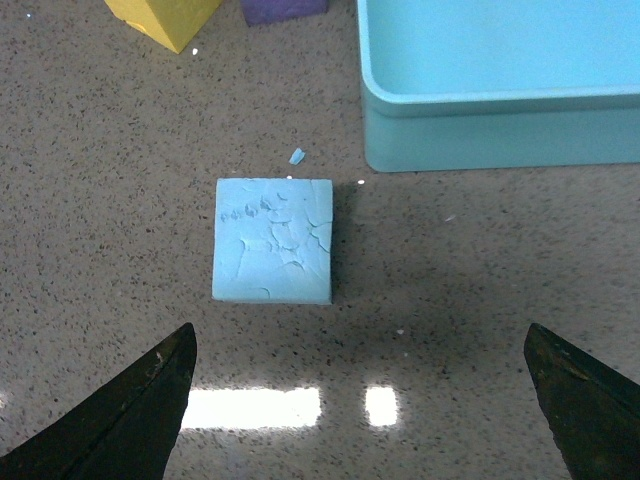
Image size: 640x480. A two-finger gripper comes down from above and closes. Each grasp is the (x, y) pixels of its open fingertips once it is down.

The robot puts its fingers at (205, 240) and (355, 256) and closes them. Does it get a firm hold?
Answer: Yes

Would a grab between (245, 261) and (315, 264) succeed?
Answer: No

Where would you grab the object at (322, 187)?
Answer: [[210, 249], [352, 249]]

